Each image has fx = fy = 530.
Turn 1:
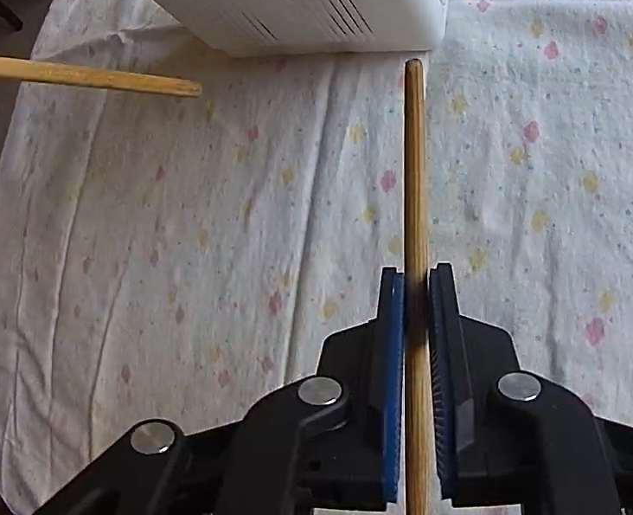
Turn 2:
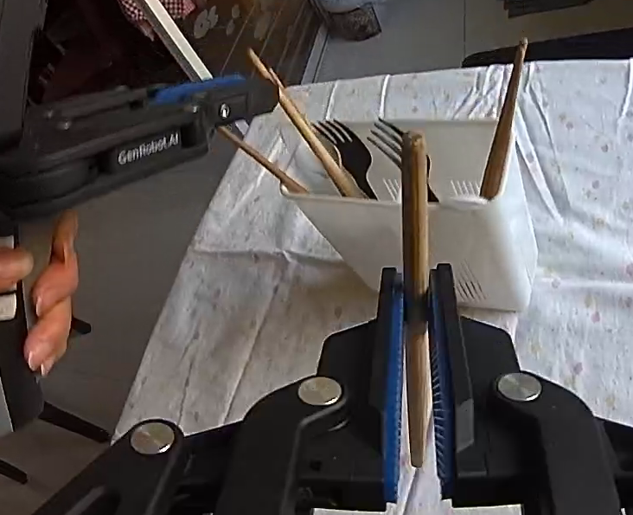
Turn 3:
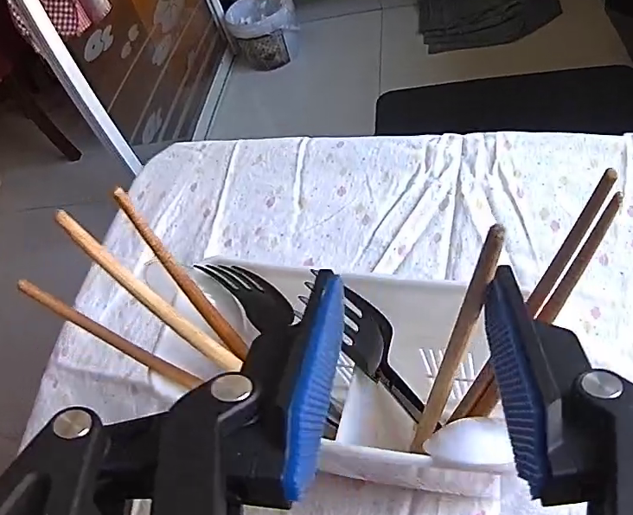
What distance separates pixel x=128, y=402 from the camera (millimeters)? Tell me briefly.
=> 379 millimetres from the camera.
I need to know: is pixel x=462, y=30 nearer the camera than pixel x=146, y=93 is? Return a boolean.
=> false
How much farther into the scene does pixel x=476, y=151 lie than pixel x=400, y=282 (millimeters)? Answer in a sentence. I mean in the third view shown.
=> That's about 219 millimetres.
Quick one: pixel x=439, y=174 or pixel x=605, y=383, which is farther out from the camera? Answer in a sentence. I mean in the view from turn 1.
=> That's pixel x=439, y=174.
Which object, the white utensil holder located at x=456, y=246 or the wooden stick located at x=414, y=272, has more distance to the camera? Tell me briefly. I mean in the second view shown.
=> Farther: the white utensil holder
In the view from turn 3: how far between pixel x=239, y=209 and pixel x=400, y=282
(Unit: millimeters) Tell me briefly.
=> About 283 millimetres apart.
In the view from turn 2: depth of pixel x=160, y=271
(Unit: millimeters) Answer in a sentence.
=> The camera is 1734 millimetres from pixel x=160, y=271.
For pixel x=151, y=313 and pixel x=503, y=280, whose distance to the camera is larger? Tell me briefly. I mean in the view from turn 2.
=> Probably pixel x=151, y=313.
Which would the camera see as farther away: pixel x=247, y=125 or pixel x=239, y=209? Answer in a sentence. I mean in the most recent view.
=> The more distant is pixel x=247, y=125.
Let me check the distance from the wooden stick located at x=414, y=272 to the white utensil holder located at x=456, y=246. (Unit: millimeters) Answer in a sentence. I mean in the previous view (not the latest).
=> It's about 203 millimetres.
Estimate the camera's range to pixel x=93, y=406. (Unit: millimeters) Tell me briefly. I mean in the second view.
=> Around 1587 millimetres.
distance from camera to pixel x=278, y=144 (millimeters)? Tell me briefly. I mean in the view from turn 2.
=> Around 621 millimetres.
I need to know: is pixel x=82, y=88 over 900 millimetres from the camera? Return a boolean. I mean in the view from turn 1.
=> false
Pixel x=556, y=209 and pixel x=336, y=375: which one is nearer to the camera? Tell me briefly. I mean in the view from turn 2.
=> Should be pixel x=336, y=375.
